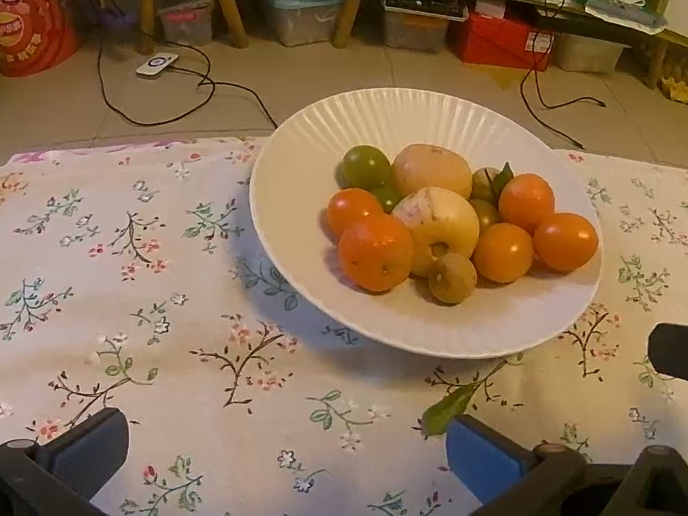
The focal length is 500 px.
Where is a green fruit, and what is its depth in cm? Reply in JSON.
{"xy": [363, 169], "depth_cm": 28.8}
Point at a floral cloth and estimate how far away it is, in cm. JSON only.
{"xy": [101, 277], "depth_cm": 28.2}
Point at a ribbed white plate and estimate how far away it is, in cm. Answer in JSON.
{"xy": [293, 181], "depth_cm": 28.7}
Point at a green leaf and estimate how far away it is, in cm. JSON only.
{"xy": [456, 397], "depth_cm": 24.3}
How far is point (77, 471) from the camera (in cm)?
11.0
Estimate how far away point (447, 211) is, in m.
0.246
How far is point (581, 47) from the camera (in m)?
0.943
